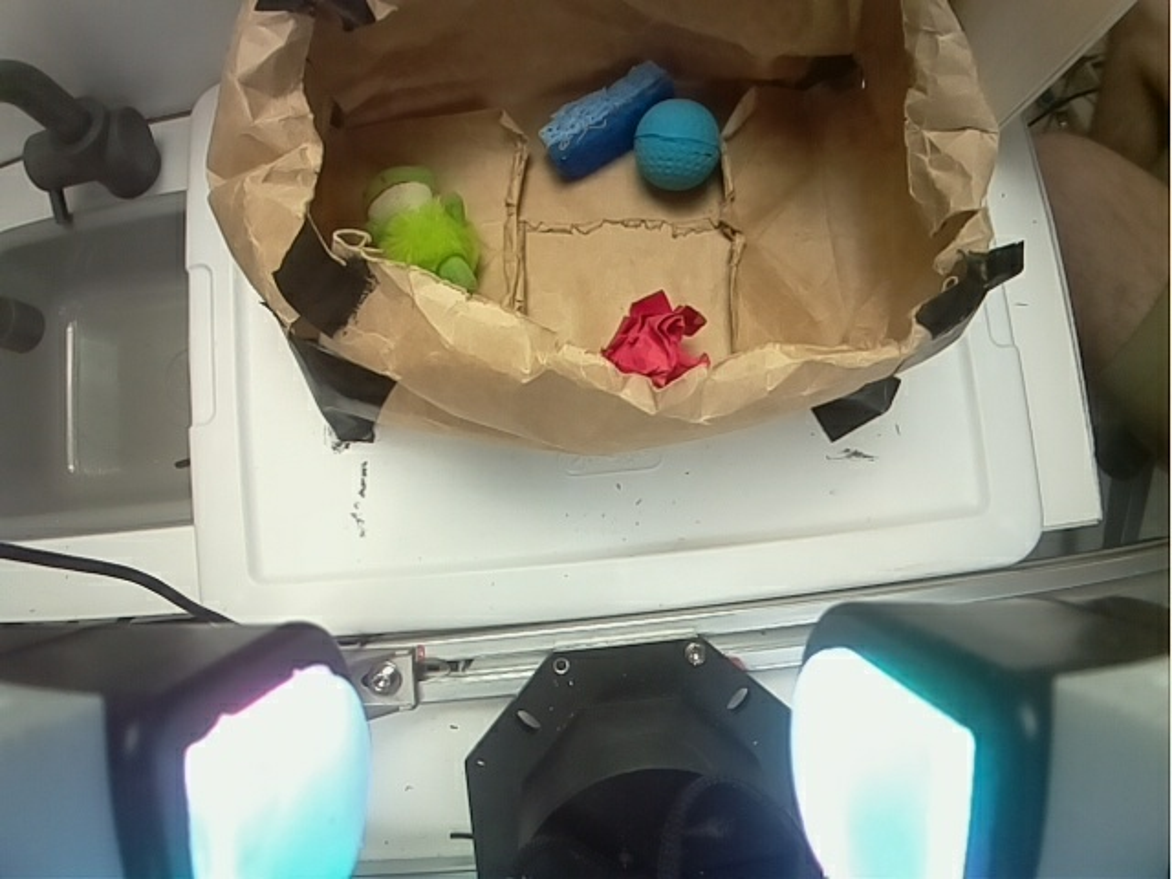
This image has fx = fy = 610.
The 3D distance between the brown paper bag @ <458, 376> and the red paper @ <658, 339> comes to 108 mm.
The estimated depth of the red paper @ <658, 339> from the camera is 257 mm.
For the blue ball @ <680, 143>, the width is 39 mm.
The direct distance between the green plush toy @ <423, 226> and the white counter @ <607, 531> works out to 163 mm.
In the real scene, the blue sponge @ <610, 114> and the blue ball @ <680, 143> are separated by 40 mm, point to point.
